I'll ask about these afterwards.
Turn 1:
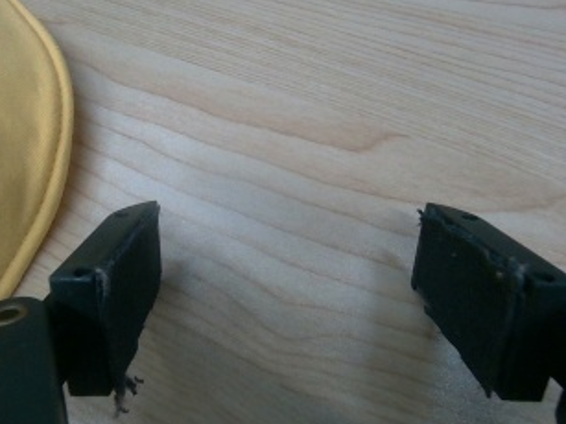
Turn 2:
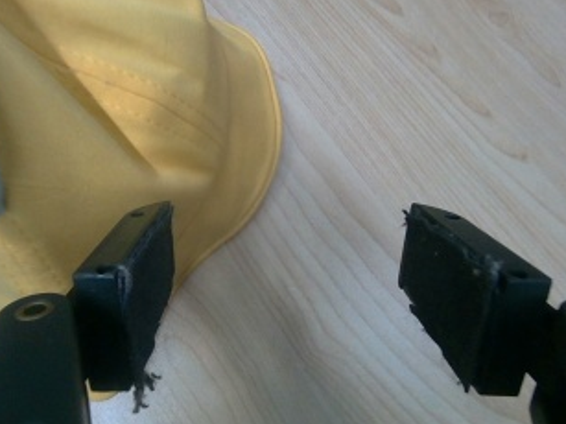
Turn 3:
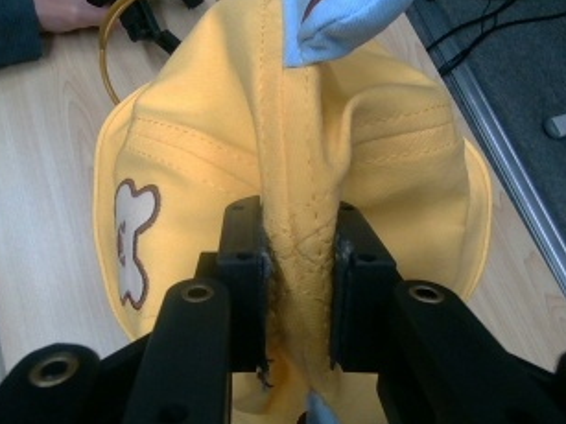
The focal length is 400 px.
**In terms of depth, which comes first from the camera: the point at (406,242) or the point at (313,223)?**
the point at (313,223)

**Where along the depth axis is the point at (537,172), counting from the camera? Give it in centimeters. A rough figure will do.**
135cm

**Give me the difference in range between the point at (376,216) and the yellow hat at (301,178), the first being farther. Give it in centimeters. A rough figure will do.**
4cm

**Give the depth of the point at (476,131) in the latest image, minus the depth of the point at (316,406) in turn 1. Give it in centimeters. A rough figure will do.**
125cm

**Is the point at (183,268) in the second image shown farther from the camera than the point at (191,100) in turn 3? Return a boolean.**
true

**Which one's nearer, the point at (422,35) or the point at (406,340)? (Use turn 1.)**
the point at (406,340)

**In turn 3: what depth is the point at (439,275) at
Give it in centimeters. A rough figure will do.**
15cm

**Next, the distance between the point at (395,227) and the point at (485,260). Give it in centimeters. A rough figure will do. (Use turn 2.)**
15cm

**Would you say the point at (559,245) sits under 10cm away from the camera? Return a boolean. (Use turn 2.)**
false

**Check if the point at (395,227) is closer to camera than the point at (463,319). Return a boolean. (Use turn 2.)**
false

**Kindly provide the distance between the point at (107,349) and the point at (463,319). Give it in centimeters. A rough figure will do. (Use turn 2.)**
7cm

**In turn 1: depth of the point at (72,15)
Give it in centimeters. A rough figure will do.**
16cm

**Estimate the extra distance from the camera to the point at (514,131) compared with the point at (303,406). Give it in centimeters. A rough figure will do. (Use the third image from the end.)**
5cm

